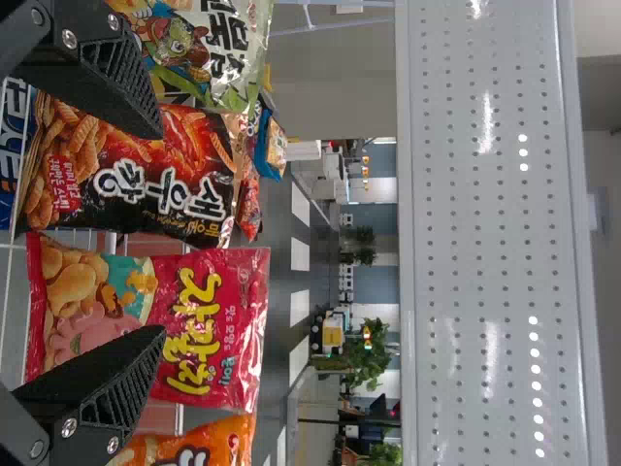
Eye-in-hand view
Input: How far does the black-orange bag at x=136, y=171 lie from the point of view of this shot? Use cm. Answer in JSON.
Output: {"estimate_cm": 37.2}
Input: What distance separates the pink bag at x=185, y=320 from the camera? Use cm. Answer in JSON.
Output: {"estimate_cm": 37.0}
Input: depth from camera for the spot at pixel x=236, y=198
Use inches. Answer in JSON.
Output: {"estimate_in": 17.2}
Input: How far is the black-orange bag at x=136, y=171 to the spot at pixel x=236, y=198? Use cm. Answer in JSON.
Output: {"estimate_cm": 10.9}
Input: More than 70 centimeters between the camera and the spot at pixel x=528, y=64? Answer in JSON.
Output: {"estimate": false}
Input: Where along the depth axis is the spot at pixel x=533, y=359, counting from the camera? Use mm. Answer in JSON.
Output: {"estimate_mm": 380}
